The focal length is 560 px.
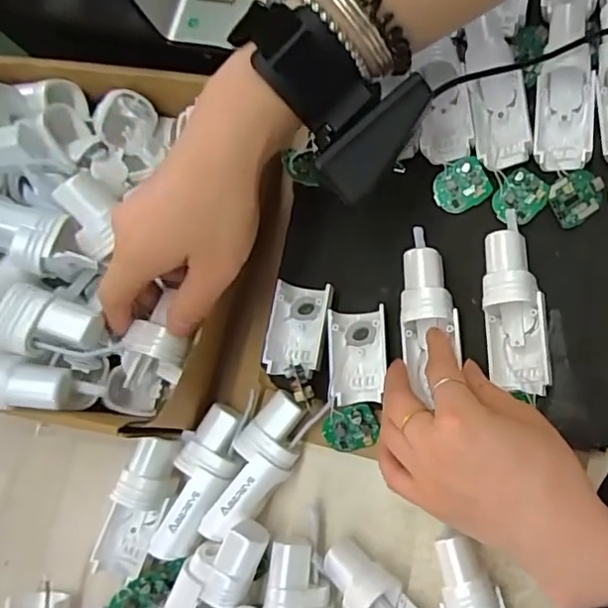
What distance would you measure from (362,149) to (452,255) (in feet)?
0.338

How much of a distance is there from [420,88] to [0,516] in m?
0.392

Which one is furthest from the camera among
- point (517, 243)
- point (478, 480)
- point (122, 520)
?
point (122, 520)

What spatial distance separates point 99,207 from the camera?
0.357 meters

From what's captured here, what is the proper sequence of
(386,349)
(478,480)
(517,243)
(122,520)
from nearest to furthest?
(478,480) < (517,243) < (386,349) < (122,520)

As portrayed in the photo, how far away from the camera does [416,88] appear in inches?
11.10

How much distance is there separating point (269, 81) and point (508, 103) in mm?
165

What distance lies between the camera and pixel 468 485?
244mm

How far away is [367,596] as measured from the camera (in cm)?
29.4

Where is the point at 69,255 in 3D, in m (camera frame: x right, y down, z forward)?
(-0.125, -0.026, 0.351)

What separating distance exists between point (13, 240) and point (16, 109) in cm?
10.1

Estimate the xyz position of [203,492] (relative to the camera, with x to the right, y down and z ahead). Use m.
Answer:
(-0.055, 0.113, 0.346)

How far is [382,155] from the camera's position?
286 millimetres

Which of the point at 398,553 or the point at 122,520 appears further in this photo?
the point at 122,520

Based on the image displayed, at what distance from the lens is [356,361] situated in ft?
1.146

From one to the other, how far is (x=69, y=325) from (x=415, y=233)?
0.201 m

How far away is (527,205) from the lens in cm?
33.3

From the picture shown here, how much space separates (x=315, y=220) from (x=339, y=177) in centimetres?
9.6

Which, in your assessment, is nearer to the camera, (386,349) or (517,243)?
(517,243)

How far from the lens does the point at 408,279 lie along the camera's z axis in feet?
1.042

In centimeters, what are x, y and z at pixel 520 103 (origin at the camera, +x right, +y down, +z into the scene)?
(13.6, -12.5, 33.8)

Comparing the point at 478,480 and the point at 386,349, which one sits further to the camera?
the point at 386,349

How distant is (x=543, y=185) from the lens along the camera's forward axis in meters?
0.330
